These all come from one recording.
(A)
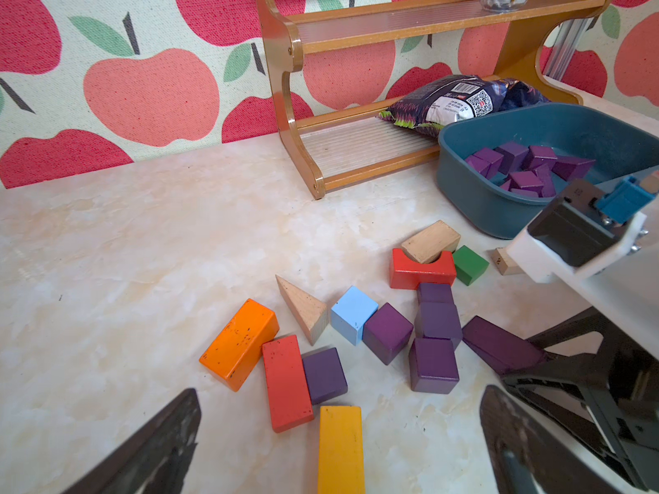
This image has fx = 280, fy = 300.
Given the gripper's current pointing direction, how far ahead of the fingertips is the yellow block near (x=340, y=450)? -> In the pointing direction, the distance still to close between the jaws and the yellow block near (x=340, y=450) is 4.2 cm.
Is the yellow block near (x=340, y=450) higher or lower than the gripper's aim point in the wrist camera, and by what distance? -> To line the gripper up with the yellow block near (x=340, y=450) in its own frame, it must move 10.9 cm down.
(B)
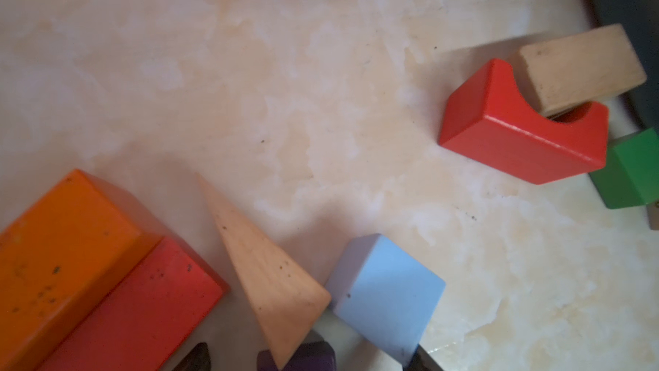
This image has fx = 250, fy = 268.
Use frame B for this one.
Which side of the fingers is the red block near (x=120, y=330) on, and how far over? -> For the fingers to line up with the red block near (x=120, y=330), the hand should shift 6.0 cm left.
